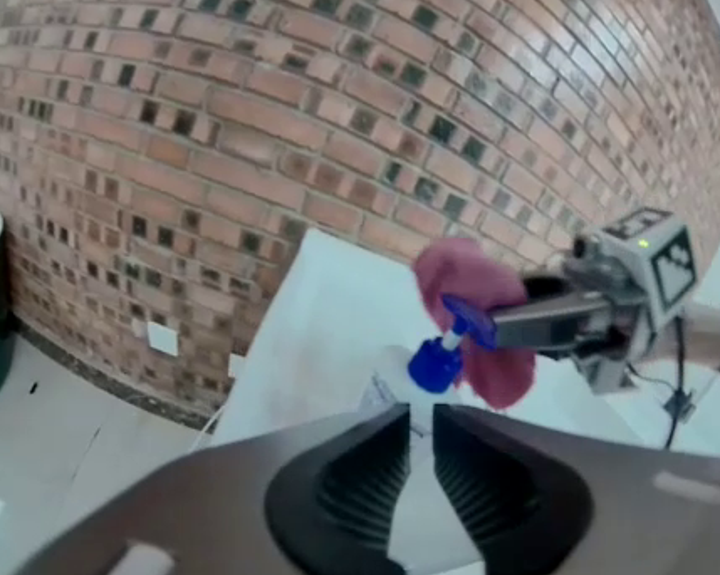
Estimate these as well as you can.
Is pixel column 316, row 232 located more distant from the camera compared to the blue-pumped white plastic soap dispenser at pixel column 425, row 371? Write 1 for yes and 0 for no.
1
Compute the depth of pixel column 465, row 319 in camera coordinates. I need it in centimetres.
approx. 12.6 centimetres
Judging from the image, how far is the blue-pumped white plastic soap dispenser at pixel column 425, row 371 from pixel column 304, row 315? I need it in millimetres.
approx. 237 millimetres
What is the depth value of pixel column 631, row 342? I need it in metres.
approx. 0.112 metres
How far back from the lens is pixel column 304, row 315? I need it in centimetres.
approx. 34.5 centimetres
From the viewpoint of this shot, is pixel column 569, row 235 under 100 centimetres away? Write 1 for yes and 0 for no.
1
